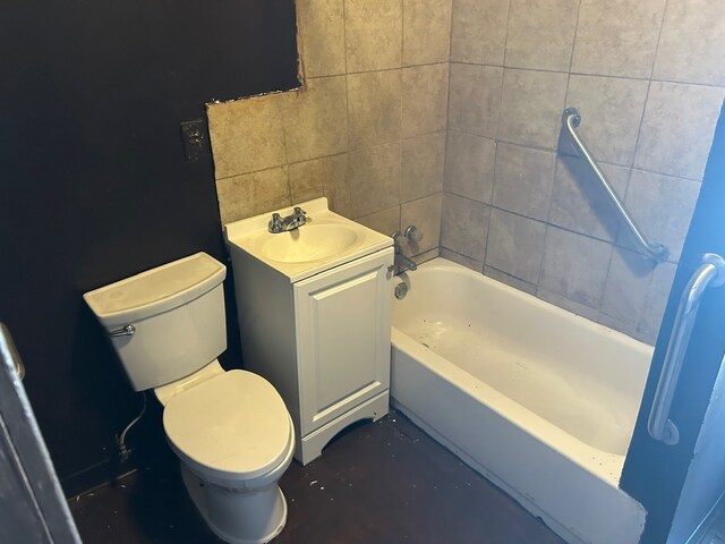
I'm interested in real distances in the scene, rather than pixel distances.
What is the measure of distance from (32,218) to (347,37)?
3.89 feet

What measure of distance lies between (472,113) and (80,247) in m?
1.59

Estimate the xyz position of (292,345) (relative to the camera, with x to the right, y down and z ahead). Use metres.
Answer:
(-0.23, 0.24, 1.88)

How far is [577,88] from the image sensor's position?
2.02 m

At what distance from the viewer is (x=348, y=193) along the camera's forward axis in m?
2.30

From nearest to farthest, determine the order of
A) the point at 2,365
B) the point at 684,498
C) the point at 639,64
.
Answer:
the point at 2,365, the point at 684,498, the point at 639,64

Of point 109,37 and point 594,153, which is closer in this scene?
point 109,37

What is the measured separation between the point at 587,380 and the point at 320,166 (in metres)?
1.33

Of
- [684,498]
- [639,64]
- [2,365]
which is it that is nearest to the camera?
[2,365]

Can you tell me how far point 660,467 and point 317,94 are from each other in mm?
1554

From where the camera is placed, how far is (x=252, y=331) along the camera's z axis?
6.79 feet

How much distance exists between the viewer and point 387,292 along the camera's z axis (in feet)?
6.72

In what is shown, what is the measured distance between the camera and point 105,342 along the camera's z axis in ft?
5.97

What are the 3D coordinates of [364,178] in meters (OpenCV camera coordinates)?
(0.01, -0.38, 2.33)

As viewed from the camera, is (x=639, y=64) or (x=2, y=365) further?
(x=639, y=64)

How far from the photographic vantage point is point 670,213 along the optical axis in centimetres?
190

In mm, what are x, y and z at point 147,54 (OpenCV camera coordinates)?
(-607, -613, 1632)

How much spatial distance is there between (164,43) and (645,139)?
5.00 ft

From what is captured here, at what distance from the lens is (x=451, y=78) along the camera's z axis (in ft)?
8.00

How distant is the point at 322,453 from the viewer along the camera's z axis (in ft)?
7.03

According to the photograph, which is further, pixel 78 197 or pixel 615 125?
pixel 615 125

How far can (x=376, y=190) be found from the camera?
2393mm

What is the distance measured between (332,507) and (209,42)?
1533 millimetres
